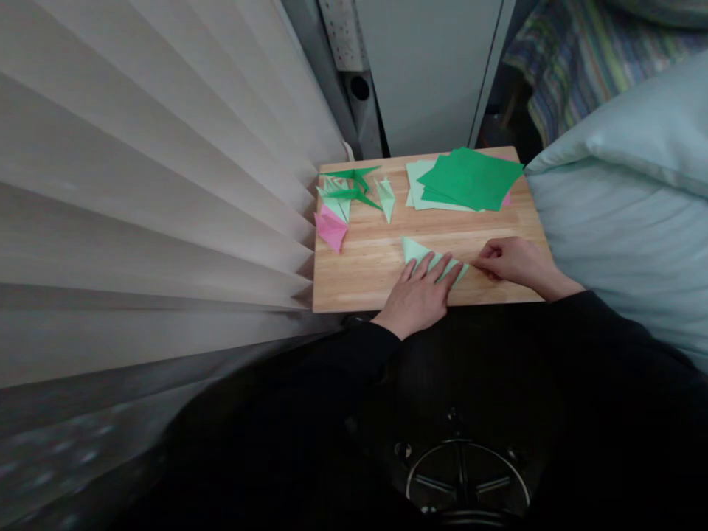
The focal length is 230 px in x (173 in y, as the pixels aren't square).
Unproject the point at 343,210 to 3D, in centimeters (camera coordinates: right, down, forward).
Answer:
(-1.7, -13.8, 46.2)

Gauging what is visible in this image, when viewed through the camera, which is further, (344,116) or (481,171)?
(344,116)

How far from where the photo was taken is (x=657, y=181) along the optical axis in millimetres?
232

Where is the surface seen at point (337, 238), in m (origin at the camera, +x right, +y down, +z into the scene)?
(-0.026, -0.062, 0.428)

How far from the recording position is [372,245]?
419mm

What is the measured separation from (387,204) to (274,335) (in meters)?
0.350

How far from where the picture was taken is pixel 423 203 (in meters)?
0.420

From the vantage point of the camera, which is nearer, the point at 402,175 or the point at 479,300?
the point at 479,300

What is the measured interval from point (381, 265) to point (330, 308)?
5.00 inches

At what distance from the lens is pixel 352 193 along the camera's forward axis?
448 millimetres

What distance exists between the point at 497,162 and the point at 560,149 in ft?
0.347

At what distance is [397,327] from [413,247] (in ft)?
0.602

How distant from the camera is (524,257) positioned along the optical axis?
250 millimetres

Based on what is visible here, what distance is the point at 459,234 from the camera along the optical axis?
382 millimetres

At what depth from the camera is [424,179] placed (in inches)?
17.26

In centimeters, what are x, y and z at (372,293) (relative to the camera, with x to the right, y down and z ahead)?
(3.2, 6.1, 38.9)

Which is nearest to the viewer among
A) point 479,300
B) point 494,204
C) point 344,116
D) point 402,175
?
point 479,300

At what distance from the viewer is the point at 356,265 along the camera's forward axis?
41.2cm

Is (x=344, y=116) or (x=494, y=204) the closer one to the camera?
(x=494, y=204)

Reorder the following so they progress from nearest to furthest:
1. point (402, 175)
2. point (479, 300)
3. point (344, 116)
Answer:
point (479, 300), point (402, 175), point (344, 116)

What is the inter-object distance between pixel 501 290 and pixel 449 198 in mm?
240

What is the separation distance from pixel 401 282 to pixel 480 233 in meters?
0.182

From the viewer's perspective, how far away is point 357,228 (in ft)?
1.446
